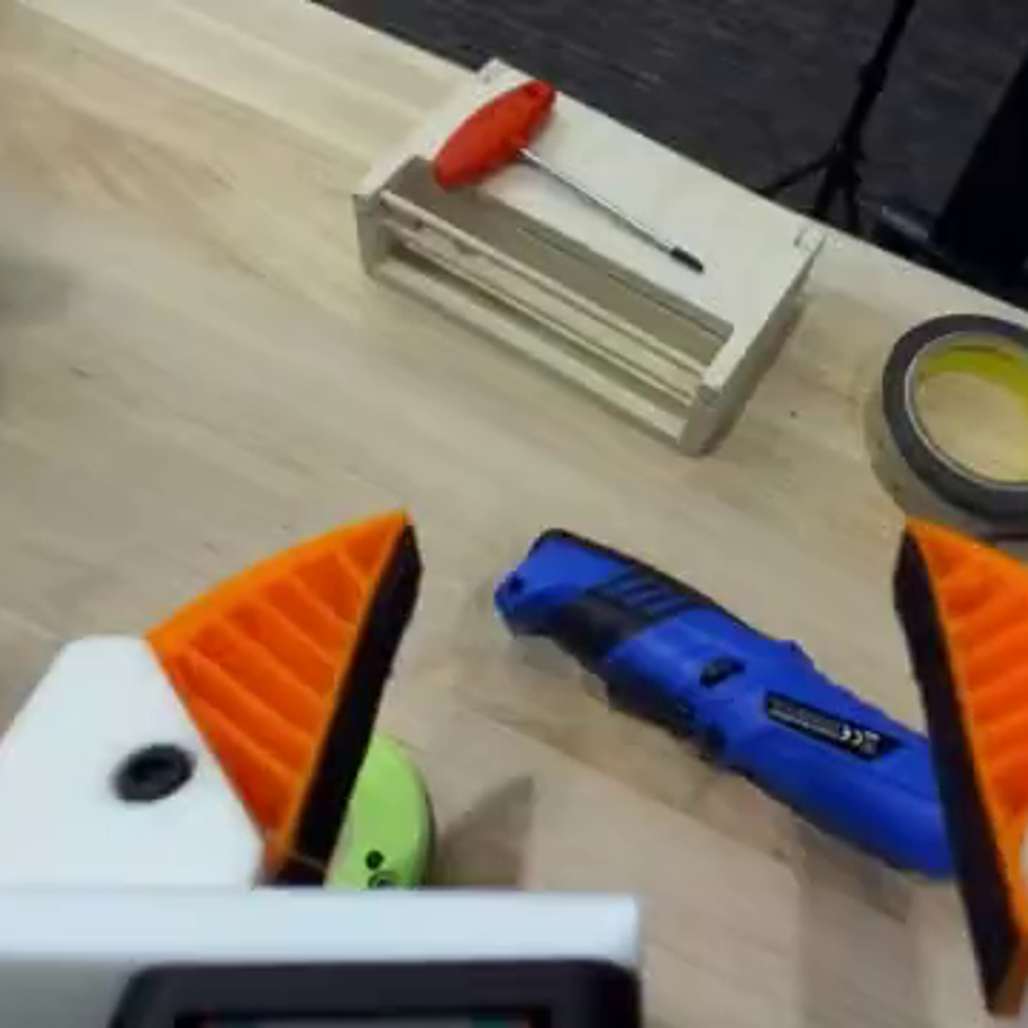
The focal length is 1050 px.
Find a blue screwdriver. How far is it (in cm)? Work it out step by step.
Location: (729, 703)
Edges: (709, 757), (780, 640)
Size in pixels = sqrt((780 - 709)^2 + (757 - 640)^2) = 137 px
Physical size: about 5.1 cm
Depth = focal length * physical size / size in pixels = 1050 * 5.1 / 137 = 39.1 cm
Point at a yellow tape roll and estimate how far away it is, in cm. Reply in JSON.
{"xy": [995, 415], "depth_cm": 50.2}
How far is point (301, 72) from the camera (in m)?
0.556
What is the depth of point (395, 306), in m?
0.490
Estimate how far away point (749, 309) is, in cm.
44.6
